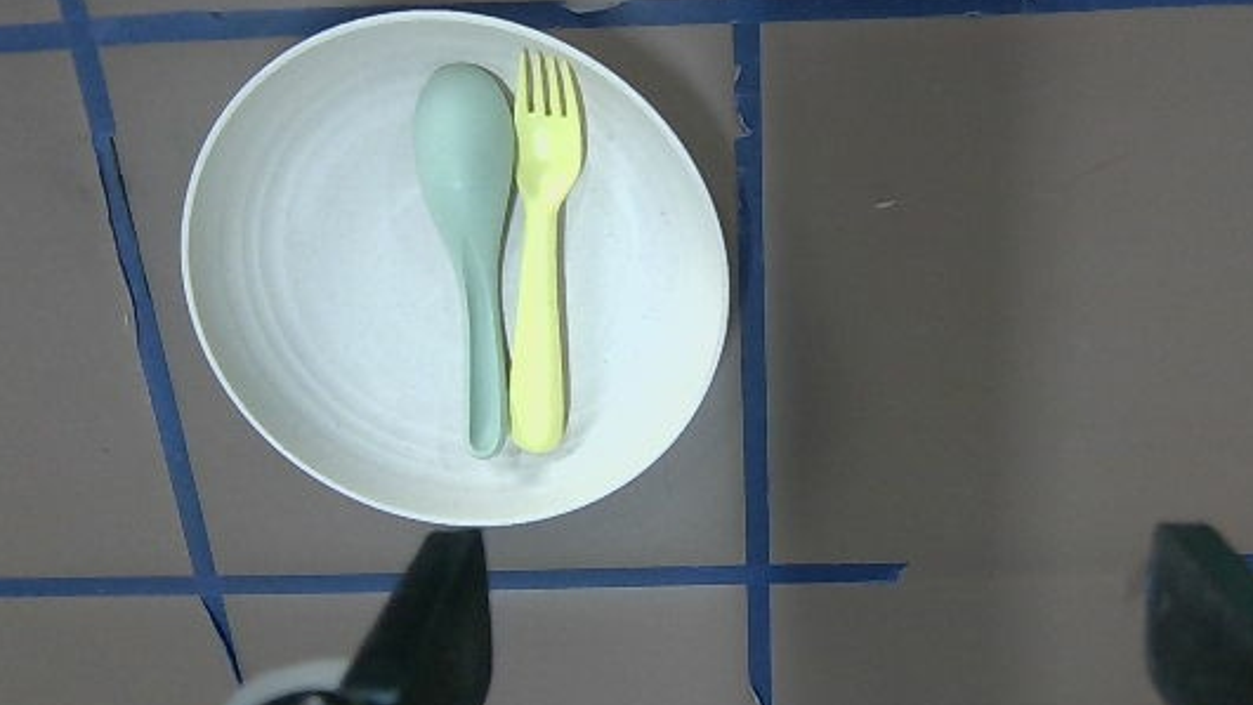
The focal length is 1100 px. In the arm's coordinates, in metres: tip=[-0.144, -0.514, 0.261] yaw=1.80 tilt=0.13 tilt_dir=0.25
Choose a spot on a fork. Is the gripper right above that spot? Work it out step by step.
Fork: at (546, 100)
Where the gripper would land: (780, 151)
Gap right in the picture ~ -0.083 m
Gap up in the picture ~ 0.023 m
Picture right, in the arm's axes = (cos(yaw), sin(yaw)) = (cos(1.80), sin(1.80)) = (-0.227, 0.974)
Picture up, in the arm's axes = (-sin(yaw), cos(yaw)) = (-0.974, -0.227)
Move = gap right * picture right + gap up * picture up = -0.083 * (-0.227, 0.974) + 0.023 * (-0.974, -0.227) = (-0.004, -0.086) m
New position = tip + move = (-0.144, -0.514) + (-0.004, -0.086) = (-0.148, -0.600) m
Distance to move = sqrt((-0.004)**2 + (-0.086)**2) = 0.086 m
Lined up (within 0.02 m)? 0.086 >= 0.02, so no
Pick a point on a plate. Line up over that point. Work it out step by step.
Plate: at (317, 269)
Where the gripper would land: (780, 151)
Gap right in the picture ~ -0.178 m
Gap up in the picture ~ -0.043 m
Picture right, in the arm's axes = (cos(yaw), sin(yaw)) = (cos(1.80), sin(1.80)) = (-0.227, 0.974)
Picture up, in the arm's axes = (-sin(yaw), cos(yaw)) = (-0.974, -0.227)
Move = gap right * picture right + gap up * picture up = -0.178 * (-0.227, 0.974) + (-0.043) * (-0.974, -0.227) = (0.082, -0.164) m
New position = tip + move = (-0.144, -0.514) + (0.082, -0.164) = (-0.062, -0.678) m
Distance to move = sqrt(0.082**2 + (-0.164)**2) = 0.183 m
Lined up already (within 0.02 m)? 0.183 >= 0.02, so no
